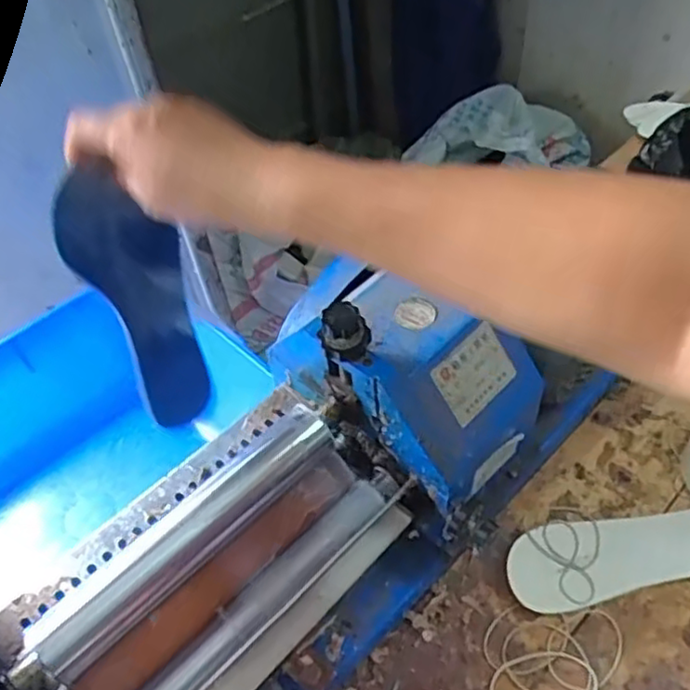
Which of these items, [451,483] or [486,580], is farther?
[486,580]

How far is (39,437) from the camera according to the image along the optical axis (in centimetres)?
113.3

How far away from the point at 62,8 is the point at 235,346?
1.665ft

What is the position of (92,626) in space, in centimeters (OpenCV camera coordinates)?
(-17.6, 19.6, 47.1)

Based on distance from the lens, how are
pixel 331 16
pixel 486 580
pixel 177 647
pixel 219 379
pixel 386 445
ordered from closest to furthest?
pixel 177 647 → pixel 386 445 → pixel 486 580 → pixel 219 379 → pixel 331 16

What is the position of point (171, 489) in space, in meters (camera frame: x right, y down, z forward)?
(-0.155, 0.129, 0.603)

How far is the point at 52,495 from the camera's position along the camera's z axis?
3.472 ft

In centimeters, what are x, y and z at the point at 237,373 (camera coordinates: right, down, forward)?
(-16.4, 4.3, 103.3)

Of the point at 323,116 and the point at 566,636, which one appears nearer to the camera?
the point at 566,636

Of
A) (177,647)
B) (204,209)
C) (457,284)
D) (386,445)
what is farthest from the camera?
(386,445)

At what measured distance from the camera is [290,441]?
549 millimetres

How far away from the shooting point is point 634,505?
2.265ft

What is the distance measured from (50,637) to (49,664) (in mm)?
17

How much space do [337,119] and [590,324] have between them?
162.7 centimetres

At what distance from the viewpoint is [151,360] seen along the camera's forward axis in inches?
20.71

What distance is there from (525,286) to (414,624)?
0.43 metres

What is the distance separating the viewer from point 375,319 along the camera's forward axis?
57.9 cm

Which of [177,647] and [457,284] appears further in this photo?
[177,647]

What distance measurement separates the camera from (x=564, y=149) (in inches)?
57.56

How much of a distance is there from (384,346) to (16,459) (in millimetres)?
814

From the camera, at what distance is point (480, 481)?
633mm

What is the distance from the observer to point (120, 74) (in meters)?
0.94

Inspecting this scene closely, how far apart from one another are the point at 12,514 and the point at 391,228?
94.0 cm
